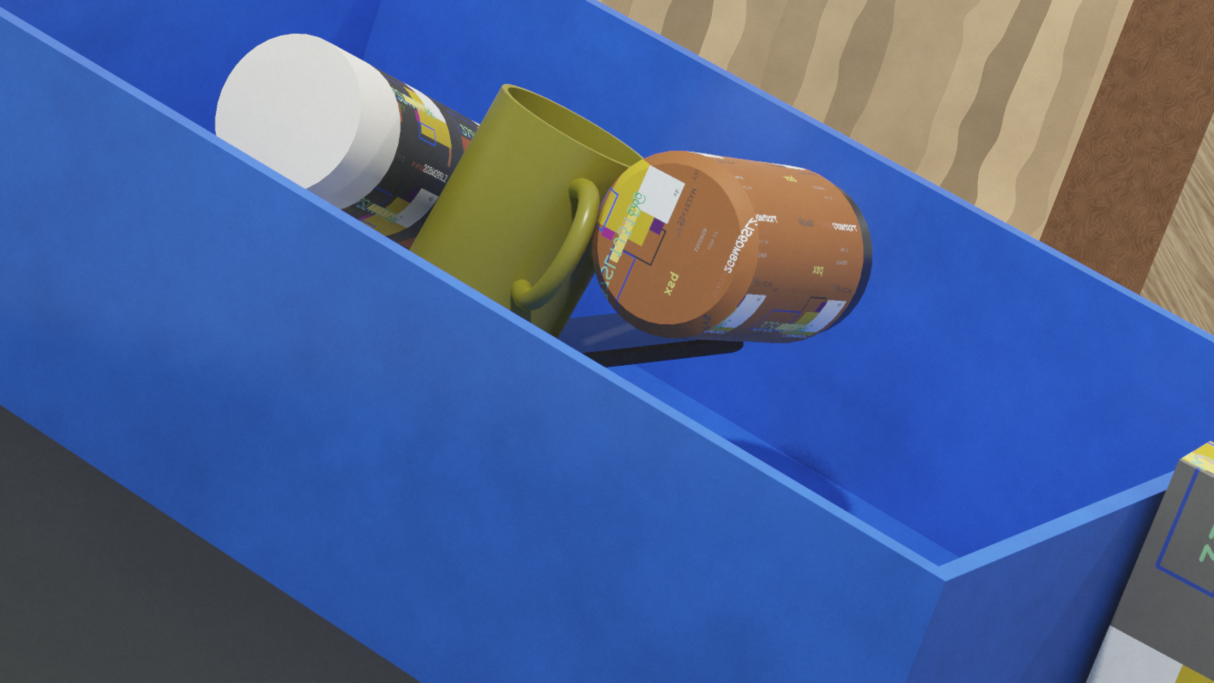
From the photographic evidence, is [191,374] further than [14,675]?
Yes

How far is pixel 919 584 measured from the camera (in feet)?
5.114

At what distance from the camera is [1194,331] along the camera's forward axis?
1910 millimetres

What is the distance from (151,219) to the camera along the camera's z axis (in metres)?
1.753

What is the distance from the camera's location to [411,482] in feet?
5.556

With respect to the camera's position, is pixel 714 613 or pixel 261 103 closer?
pixel 714 613

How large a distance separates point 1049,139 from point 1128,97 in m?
1.171

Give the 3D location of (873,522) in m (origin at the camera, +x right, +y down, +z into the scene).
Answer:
(0.136, 0.092, 2.008)

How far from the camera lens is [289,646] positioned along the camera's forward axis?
1699 millimetres

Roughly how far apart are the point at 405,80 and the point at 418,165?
301 millimetres

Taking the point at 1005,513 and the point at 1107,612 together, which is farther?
the point at 1005,513

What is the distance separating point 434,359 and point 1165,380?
42.4cm

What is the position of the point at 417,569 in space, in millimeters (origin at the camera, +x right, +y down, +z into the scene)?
(-82, 98, 1699)

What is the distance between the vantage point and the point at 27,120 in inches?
70.27

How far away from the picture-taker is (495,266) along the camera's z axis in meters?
1.817

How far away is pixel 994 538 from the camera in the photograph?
78.34 inches

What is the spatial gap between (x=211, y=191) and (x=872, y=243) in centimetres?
41.2

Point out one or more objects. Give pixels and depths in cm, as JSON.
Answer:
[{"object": "mug", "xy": [525, 207], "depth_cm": 181.2}]
